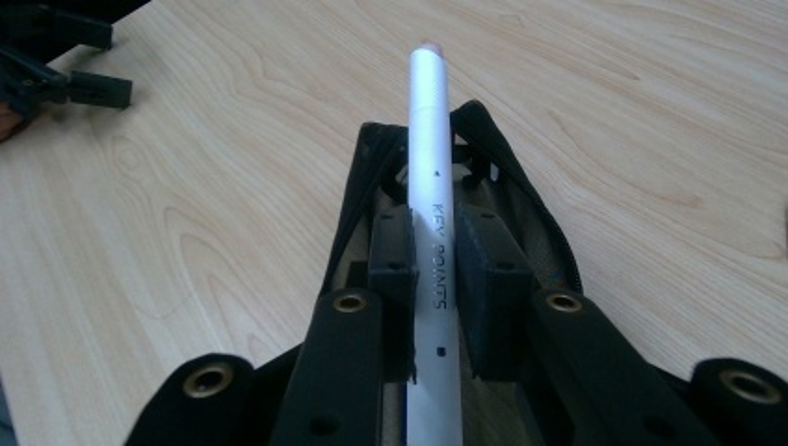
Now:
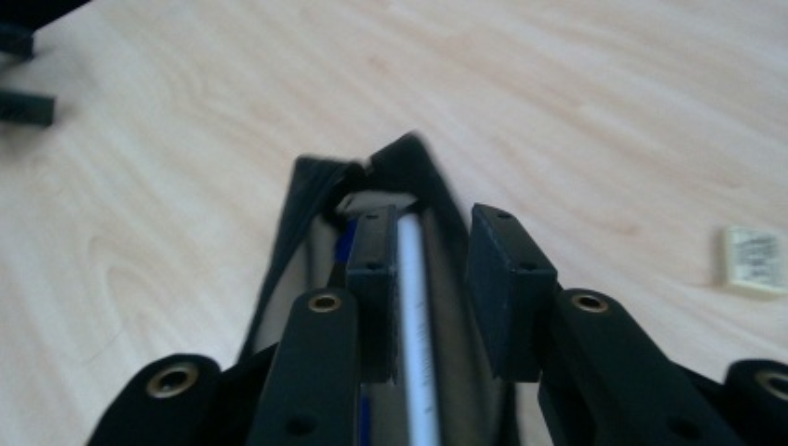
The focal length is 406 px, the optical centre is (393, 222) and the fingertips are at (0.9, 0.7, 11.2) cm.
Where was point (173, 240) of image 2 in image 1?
[239, 210]
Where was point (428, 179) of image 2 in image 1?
[492, 147]
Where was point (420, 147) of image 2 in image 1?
[481, 113]
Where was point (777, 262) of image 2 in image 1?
out of view
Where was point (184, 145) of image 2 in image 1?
[247, 123]
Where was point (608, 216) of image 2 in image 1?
[668, 188]
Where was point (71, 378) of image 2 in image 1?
[151, 330]
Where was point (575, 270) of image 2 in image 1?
[632, 240]
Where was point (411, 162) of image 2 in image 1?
[473, 127]
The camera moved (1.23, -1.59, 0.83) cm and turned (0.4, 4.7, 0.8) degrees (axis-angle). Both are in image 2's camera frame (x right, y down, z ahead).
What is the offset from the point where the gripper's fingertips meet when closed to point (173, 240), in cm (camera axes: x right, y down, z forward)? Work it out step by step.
In image 1: (239, 210)
Lens distortion: small
Without the rotation = (239, 210) rotated by (-0.4, -4.7, -0.8) degrees = (199, 215)
Disparity in x = 199 − 173 = 26 px
Pixels from centre = 199 − 393 = -194 px
Depth = (focal length × move right − pixels from centre × move ahead) ÷ disparity = (406 × 1.23 − (-194) × 0.83) ÷ 26 = (499.38 − (-161.02)) ÷ 26 = 660.4 ÷ 26 = 25.4 cm
Right of the camera = (x − centre x) × depth ÷ focal length = (173 − 393) × 25.4 ÷ 406 = -13.8 cm
Down from the camera = (y − centre y) × depth ÷ focal length = (240 − 222) × 25.4 ÷ 406 = 1.1 cm
Offset = (right, down, depth) − fingertips = (-13.8, 1.1, 25.4) − (0.9, 0.7, 11.2) = (-14.7, 0.4, 14.2) cm
Would the fingertips close on that exact spot? no
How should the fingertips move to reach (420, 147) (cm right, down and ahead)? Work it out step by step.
In image 1: (481, 113)
Lens distortion: small
Without the rotation = (481, 113) rotated by (-0.4, -4.7, -0.8) degrees = (445, 117)
Disparity in y = 117 − 147 = -30 px
Pixels from centre = 117 − 222 = -105 px
Depth = (focal length × move down − pixels from centre × move ahead) ÷ disparity = (406 × (-1.59) − (-105) × 0.83) ÷ (-30) = (-645.54 − (-87.15)) ÷ (-30) = -558.39 ÷ (-30) = 18.6 cm
Right of the camera = (x − centre x) × depth ÷ focal length = (420 − 393) × 18.6 ÷ 406 = 1.2 cm
Down from the camera = (y − centre y) × depth ÷ focal length = (147 − 222) × 18.6 ÷ 406 = -3.4 cm
Offset = (right, down, depth) − fingertips = (1.2, -3.4, 18.6) − (0.9, 0.7, 11.2) = (0.3, -4.1, 7.4) cm
Would the fingertips close on that exact spot? no
